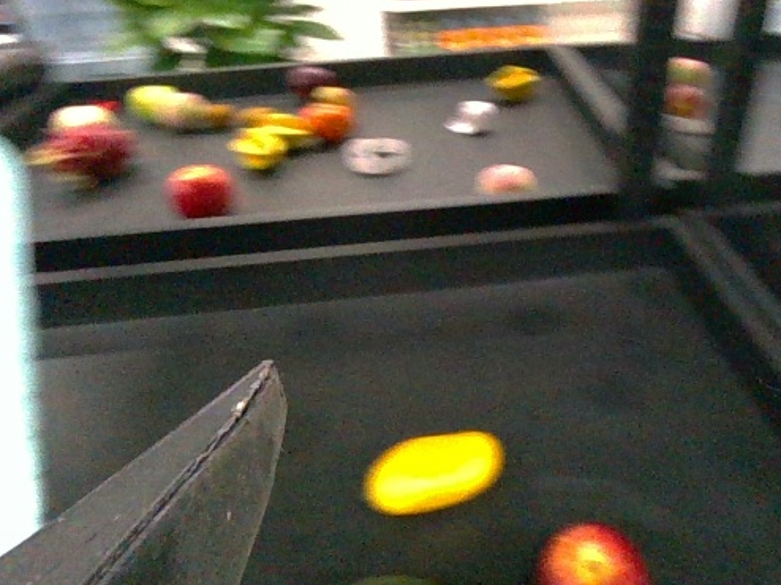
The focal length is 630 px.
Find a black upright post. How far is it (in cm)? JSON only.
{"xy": [666, 38], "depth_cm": 73.0}
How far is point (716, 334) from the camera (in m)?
0.73
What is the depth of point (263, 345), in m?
0.75
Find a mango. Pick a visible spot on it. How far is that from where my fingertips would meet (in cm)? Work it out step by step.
Where the fingertips would meet: pixel (526, 376), depth ≈ 10.0 cm
Mango: pixel (433, 470), depth ≈ 55.7 cm
Ahead = object depth − fingertip depth = 55.7 − 10.0 = 45.7 cm
Right of the fingertips ≈ -4.6 cm
Down from the fingertips ≈ 18.6 cm
Total distance = √(ahead² + right² + down²) = √(45.7² + (-4.6)² + 18.6²) = 49.6 cm
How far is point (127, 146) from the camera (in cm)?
115.1
